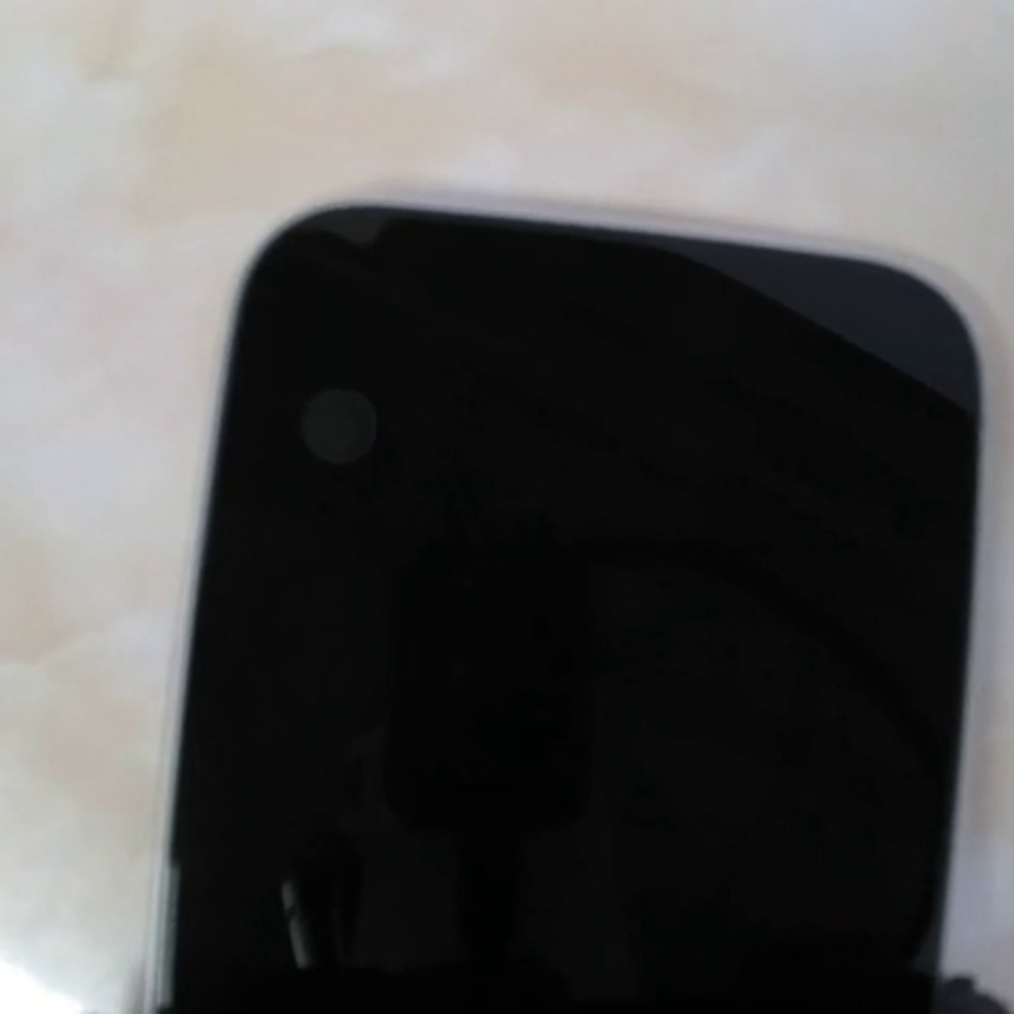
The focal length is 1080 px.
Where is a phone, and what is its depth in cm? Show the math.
Pixel: (573, 698)
Edge pixels: (196, 595), (966, 665)
Span in pixels = sqrt((966 - 196)^2 + (665 - 595)^2) = 773 px
True span ≈ 7.2 cm
Depth = focal length * true span / span in pixels = 1080 * 7.2 / 773 = 10.1 cm
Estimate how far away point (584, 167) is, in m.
0.105
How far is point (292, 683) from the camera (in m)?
0.093
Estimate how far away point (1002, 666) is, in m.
0.099
